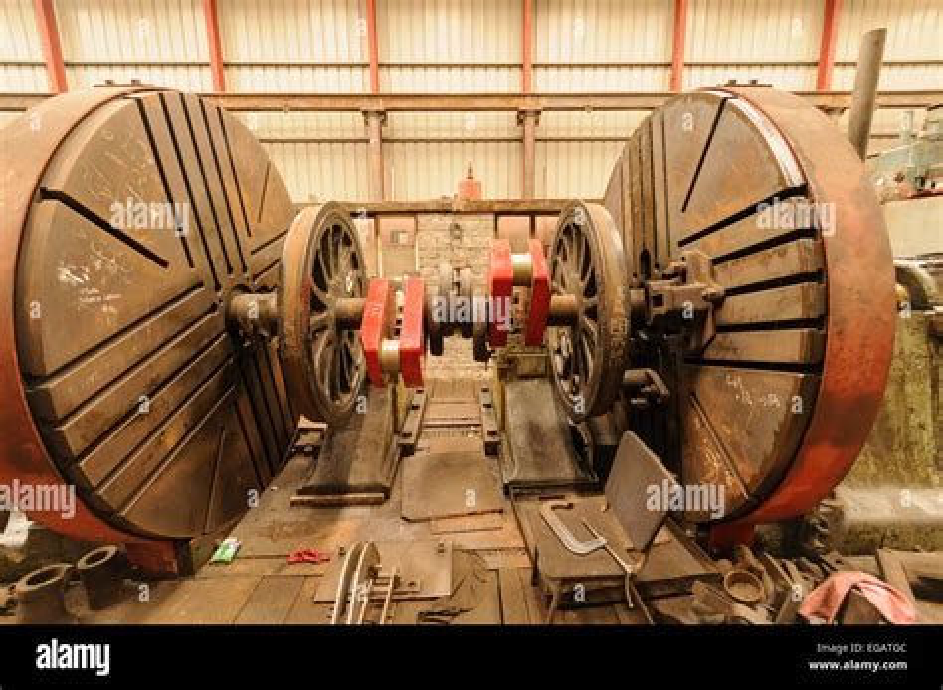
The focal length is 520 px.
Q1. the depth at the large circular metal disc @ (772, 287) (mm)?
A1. I'd say 2344 mm.

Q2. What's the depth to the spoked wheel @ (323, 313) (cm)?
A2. About 329.6 cm.

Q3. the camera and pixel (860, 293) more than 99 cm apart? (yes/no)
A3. Yes.

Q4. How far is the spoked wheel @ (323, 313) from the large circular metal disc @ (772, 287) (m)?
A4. About 2.482 m, straight-line.

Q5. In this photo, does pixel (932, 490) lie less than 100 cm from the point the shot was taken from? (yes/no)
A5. No.

